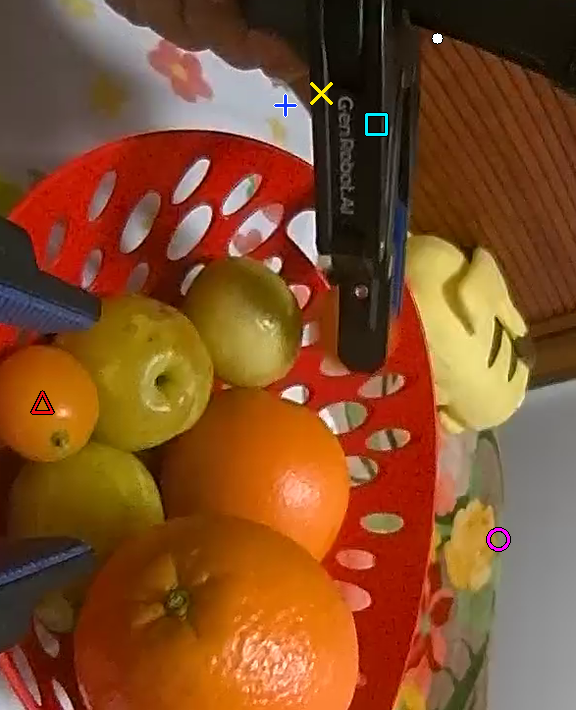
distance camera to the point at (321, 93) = 0.145m
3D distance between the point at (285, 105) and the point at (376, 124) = 0.350m
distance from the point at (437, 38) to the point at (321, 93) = 0.754m
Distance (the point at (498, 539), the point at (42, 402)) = 1.279m
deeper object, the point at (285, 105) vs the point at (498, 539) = the point at (498, 539)
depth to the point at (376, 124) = 0.144m
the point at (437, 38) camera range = 0.759m
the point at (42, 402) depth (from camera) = 0.163m
